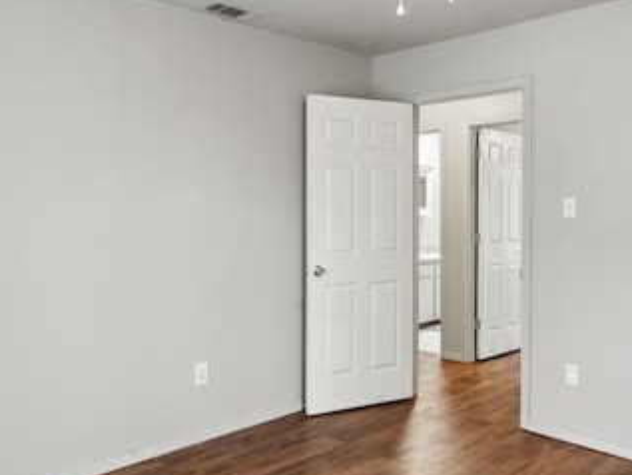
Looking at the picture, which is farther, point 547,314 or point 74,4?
point 547,314

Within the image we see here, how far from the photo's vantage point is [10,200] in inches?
110

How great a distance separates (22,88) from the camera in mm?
2816

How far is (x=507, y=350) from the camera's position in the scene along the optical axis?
5.74 m

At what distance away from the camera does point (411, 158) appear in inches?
173

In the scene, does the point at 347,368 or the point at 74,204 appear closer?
the point at 74,204

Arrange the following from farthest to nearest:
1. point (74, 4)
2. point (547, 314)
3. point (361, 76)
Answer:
point (361, 76) → point (547, 314) → point (74, 4)

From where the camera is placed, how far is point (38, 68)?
2864mm

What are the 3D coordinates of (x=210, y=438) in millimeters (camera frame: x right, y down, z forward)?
(-642, 1203, 3660)

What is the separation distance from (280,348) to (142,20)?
87.4 inches

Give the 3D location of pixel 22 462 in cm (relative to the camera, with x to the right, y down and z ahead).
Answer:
(-140, 107, 288)

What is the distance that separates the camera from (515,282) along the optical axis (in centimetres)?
573

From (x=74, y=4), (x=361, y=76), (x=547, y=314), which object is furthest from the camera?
(x=361, y=76)

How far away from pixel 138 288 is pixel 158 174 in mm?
644

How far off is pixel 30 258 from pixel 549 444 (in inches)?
120

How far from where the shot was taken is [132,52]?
3225 mm

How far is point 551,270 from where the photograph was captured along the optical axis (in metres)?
3.67

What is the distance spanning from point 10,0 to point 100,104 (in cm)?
62

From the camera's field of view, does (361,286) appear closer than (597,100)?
No

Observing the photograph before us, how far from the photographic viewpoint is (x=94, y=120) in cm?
308

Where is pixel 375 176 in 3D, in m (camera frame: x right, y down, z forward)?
(0.42, -0.43, 4.24)

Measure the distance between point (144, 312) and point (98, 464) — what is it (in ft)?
2.64

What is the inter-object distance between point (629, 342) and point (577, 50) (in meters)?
1.69
